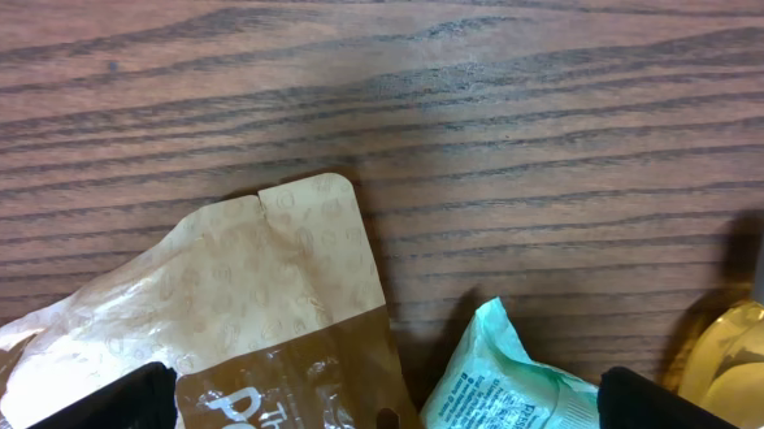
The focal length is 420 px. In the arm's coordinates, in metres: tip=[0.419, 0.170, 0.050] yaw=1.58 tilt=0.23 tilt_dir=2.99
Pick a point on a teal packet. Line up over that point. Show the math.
Teal packet: at (509, 414)
Where the gripper would land: (393, 326)
Offset right in the image ≈ 0.034 m
Offset up in the image ≈ -0.022 m
Image right, in the arm's axes = (cos(yaw), sin(yaw)) = (cos(1.58), sin(1.58)) = (-0.009, 1.000)
Image up, in the arm's axes = (-sin(yaw), cos(yaw)) = (-1.000, -0.009)
Move = offset right · image right + offset up · image up = 0.034 · (-0.009, 1.000) + (-0.022) · (-1.000, -0.009) = (0.022, 0.034) m
New position = tip + move = (0.419, 0.170) + (0.022, 0.034) = (0.441, 0.204) m
Distance to move = √(0.022² + 0.034²) = 0.040 m
Lined up to begin with (within 0.02 m)? 0.040 ≥ 0.02, so no
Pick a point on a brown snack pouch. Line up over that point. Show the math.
Brown snack pouch: at (247, 303)
Where the gripper would land: (393, 326)
Offset right in the image ≈ -0.041 m
Offset up in the image ≈ 0.011 m
Image right, in the arm's axes = (cos(yaw), sin(yaw)) = (cos(1.58), sin(1.58)) = (-0.009, 1.000)
Image up, in the arm's axes = (-sin(yaw), cos(yaw)) = (-1.000, -0.009)
Move = offset right · image right + offset up · image up = -0.041 · (-0.009, 1.000) + 0.011 · (-1.000, -0.009) = (-0.011, -0.041) m
New position = tip + move = (0.419, 0.170) + (-0.011, -0.041) = (0.408, 0.129) m
Distance to move = √((-0.011)² + (-0.041)²) = 0.042 m
Lined up to begin with (within 0.02 m)? 0.042 ≥ 0.02, so no
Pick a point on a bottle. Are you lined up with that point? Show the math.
Bottle: at (749, 381)
Where the gripper would land: (393, 326)
Offset right in the image ≈ 0.105 m
Offset up in the image ≈ -0.014 m
Image right, in the arm's axes = (cos(yaw), sin(yaw)) = (cos(1.58), sin(1.58)) = (-0.009, 1.000)
Image up, in the arm's axes = (-sin(yaw), cos(yaw)) = (-1.000, -0.009)
Move = offset right · image right + offset up · image up = 0.105 · (-0.009, 1.000) + (-0.014) · (-1.000, -0.009) = (0.013, 0.105) m
New position = tip + move = (0.419, 0.170) + (0.013, 0.105) = (0.432, 0.275) m
Distance to move = √(0.013² + 0.105²) = 0.106 m
Lined up (within 0.02 m)? 0.106 ≥ 0.02, so no
